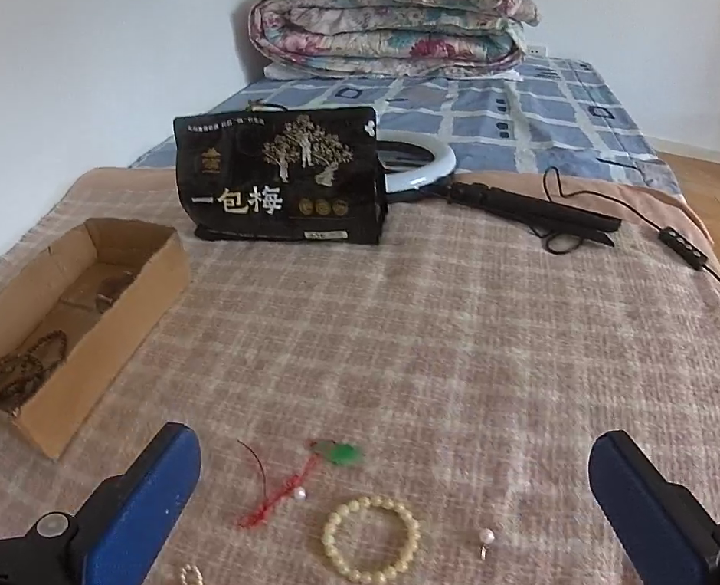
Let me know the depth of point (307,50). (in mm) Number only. 1120
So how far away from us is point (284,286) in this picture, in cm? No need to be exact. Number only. 47
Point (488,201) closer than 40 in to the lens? yes
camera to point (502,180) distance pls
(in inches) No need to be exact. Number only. 23
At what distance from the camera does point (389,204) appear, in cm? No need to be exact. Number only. 58
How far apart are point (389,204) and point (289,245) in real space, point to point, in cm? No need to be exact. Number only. 14
